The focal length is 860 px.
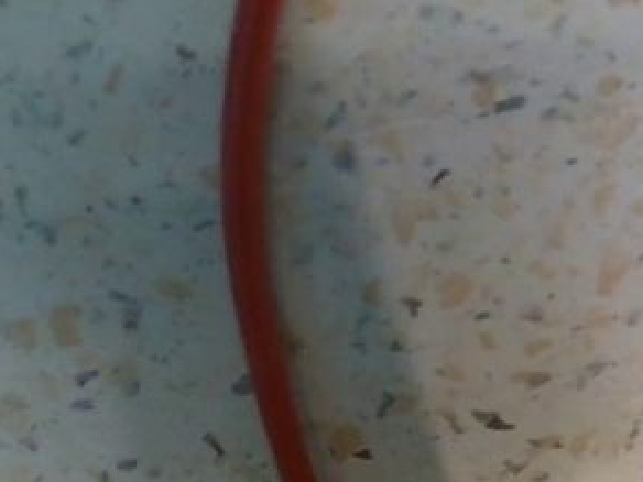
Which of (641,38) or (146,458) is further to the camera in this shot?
(146,458)

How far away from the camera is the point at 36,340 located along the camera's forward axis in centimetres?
7.7

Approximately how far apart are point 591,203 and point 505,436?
0.024 meters

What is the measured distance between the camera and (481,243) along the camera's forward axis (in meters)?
0.069

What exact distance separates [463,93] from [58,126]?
0.101 ft

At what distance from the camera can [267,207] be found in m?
0.069

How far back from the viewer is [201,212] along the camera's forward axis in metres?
0.070

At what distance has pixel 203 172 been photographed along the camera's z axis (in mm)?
68

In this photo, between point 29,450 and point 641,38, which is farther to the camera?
point 29,450

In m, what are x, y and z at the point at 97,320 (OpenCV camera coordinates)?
(-0.019, 0.007, 0.075)

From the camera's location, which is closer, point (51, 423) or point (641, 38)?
point (641, 38)

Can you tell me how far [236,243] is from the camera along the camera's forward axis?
0.069m

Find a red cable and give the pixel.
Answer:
(256, 223)

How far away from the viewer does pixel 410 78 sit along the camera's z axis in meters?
0.063

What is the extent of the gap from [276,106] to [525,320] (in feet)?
0.089

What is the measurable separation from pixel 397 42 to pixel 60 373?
4.2 centimetres

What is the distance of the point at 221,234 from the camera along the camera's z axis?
7.0 cm

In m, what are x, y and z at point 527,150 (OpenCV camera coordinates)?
(0.016, -0.007, 0.065)
